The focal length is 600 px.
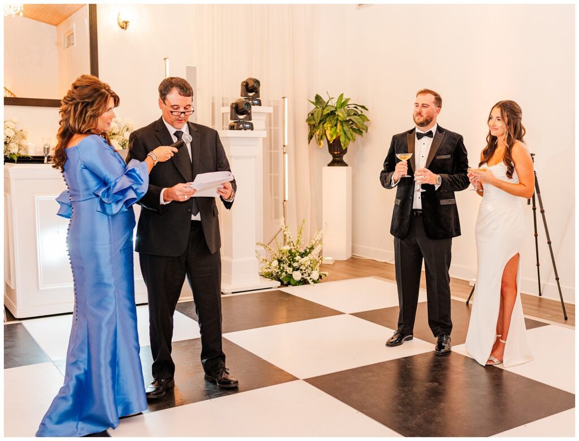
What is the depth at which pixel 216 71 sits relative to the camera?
271 inches

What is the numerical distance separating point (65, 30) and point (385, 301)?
13.4ft

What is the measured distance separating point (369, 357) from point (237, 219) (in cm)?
239

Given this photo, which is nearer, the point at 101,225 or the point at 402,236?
the point at 101,225

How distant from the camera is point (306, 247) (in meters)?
6.91

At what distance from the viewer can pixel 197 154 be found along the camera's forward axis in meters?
3.28

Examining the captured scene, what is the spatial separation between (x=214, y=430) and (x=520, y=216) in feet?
7.42

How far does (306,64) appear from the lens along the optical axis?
760 cm

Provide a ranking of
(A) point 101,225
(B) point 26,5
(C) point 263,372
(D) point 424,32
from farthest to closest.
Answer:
(D) point 424,32
(B) point 26,5
(C) point 263,372
(A) point 101,225

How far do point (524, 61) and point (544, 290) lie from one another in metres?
2.16

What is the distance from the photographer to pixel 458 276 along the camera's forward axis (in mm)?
6531

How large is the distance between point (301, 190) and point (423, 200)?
12.5 ft

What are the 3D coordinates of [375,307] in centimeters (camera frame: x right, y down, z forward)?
(74, 76, 522)

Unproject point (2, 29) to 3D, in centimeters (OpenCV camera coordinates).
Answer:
(-261, -174, 549)

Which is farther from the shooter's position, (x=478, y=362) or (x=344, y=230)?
(x=344, y=230)

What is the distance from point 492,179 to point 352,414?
1671mm

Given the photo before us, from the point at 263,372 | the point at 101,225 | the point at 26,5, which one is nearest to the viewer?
the point at 101,225

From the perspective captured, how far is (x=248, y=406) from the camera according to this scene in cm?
312

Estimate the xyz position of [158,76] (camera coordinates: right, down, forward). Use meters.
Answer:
(-1.43, -1.56, 6.55)

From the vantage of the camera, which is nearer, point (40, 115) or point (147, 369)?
point (147, 369)

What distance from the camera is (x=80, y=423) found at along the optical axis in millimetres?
2789

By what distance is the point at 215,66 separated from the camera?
6855mm

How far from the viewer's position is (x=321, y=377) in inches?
139
